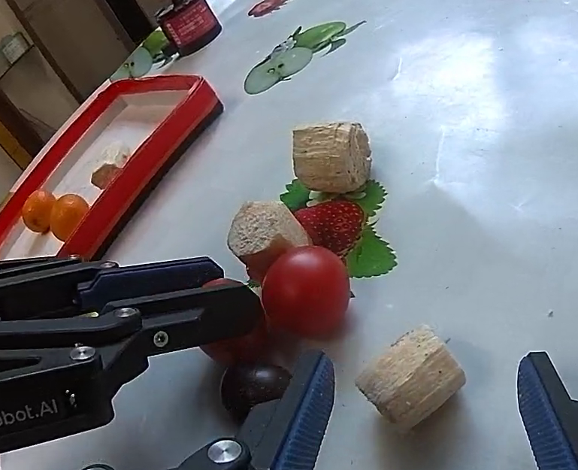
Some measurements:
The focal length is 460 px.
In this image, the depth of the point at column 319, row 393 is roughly 0.108m.
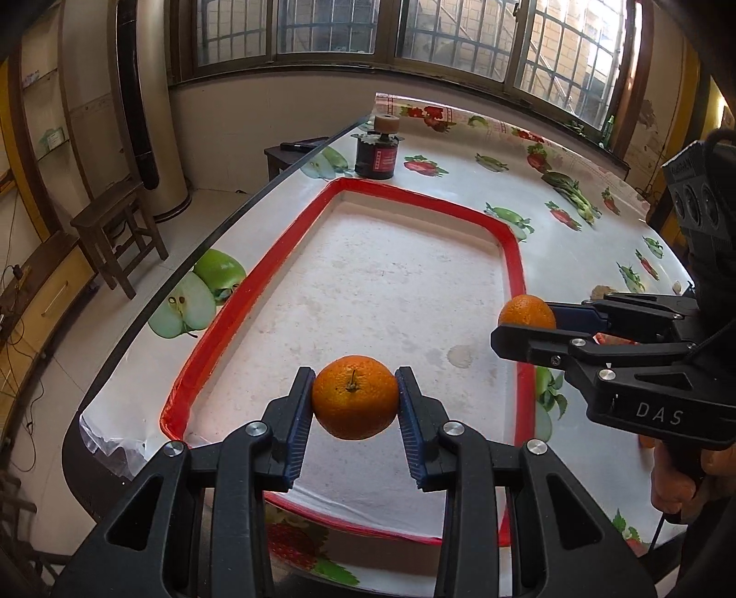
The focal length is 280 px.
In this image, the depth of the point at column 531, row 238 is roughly 0.318m.
